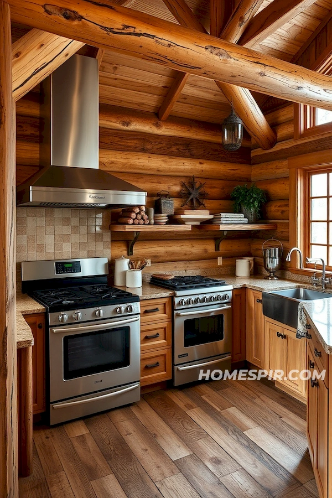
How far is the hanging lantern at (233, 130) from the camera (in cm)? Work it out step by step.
Edge pixels: (232, 110), (232, 151)
Real span ≈ 36.4 cm
Span in pixels = 151 − 110 = 41 px
Focal length ≈ 370 px
Depth = focal length × real span ÷ span in pixels = 370 × 36.4 ÷ 41 = 328.5 cm
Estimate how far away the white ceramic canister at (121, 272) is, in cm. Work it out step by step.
Edge pixels: (122, 255), (120, 286)
Real span ≈ 30.8 cm
Span in pixels = √((122 − 120)² + (286 − 255)²) = 31 px
Depth = focal length × real span ÷ span in pixels = 370 × 30.8 ÷ 31 = 367.6 cm
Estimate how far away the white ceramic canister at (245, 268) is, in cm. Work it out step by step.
Edge pixels: (244, 258), (244, 277)
Real span ≈ 22.6 cm
Span in pixels = 277 − 258 = 19 px
Depth = focal length × real span ÷ span in pixels = 370 × 22.6 ÷ 19 = 440.1 cm
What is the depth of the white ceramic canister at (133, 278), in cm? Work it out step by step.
Edge pixels: (133, 269), (133, 288)
Real span ≈ 18.7 cm
Span in pixels = 288 − 269 = 19 px
Depth = focal length × real span ÷ span in pixels = 370 × 18.7 ÷ 19 = 364.2 cm
